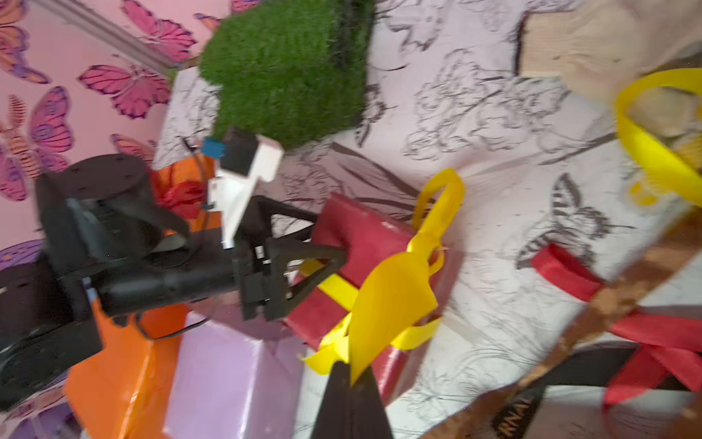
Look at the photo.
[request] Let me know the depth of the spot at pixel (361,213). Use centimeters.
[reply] 32.6 centimeters
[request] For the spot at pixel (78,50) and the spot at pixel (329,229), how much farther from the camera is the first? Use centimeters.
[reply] 32.3 centimeters
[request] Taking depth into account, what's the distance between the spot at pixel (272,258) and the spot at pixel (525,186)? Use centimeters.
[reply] 24.2 centimeters
